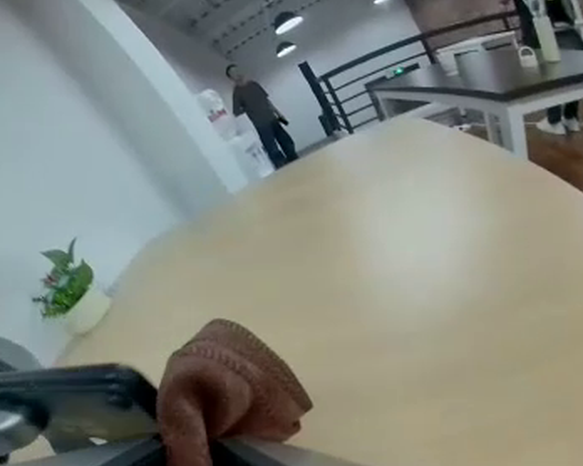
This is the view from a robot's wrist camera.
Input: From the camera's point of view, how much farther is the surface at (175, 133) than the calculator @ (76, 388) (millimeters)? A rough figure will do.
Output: Something like 1204 millimetres.
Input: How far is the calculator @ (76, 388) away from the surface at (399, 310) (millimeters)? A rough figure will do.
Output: Just about 236 millimetres.
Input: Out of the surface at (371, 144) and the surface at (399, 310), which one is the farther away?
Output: The surface at (371, 144) is the more distant one.
